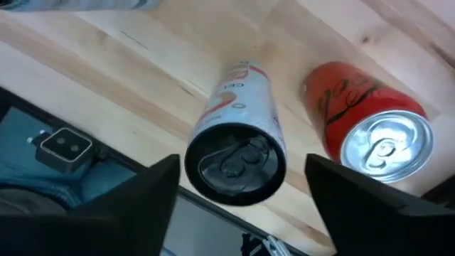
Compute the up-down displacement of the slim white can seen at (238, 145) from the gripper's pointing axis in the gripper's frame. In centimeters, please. up 0.5
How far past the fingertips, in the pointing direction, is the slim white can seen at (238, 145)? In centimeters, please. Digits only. 1.2
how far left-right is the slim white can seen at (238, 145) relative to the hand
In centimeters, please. left 0.4
